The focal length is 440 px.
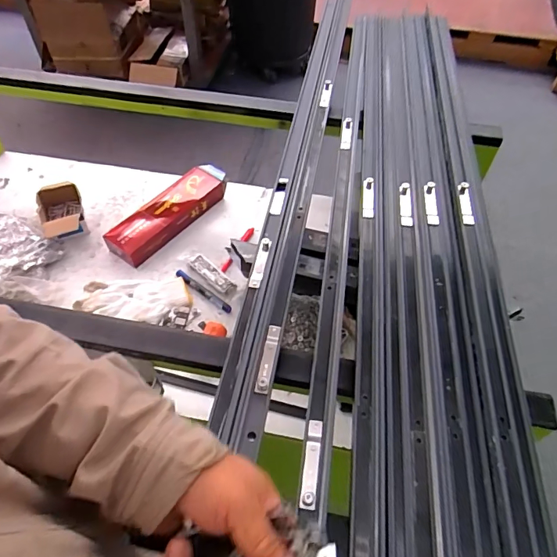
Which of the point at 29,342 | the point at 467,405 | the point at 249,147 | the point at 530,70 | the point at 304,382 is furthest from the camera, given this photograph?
the point at 530,70

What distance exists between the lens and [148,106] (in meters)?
0.926

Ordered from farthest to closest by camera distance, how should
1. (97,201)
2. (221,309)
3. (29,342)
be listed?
(97,201)
(221,309)
(29,342)

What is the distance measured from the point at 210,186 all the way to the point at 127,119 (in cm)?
139.6

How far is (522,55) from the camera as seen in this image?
2.342 meters

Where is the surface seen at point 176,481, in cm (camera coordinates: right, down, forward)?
(-6.8, 13.5, 29.3)

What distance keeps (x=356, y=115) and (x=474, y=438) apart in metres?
0.623

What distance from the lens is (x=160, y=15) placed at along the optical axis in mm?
2387

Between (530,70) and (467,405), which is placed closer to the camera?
(467,405)

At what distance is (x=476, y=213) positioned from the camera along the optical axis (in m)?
0.635

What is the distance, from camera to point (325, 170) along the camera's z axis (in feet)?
3.361

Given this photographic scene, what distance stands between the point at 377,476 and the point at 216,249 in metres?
0.638

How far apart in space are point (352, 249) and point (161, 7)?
2321mm

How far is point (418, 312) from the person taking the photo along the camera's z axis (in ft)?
1.773

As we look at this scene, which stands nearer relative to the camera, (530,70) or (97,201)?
(97,201)

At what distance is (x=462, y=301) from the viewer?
0.538 m

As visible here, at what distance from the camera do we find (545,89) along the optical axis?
2.256 meters

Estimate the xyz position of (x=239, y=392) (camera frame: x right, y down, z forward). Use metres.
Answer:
(-0.044, 0.128, 0.496)

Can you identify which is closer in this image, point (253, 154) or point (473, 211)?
point (473, 211)

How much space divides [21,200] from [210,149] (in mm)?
1195

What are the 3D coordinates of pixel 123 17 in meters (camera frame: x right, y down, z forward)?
(-0.813, -1.365, 2.310)

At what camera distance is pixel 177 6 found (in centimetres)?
236.8

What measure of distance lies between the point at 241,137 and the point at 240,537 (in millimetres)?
1951
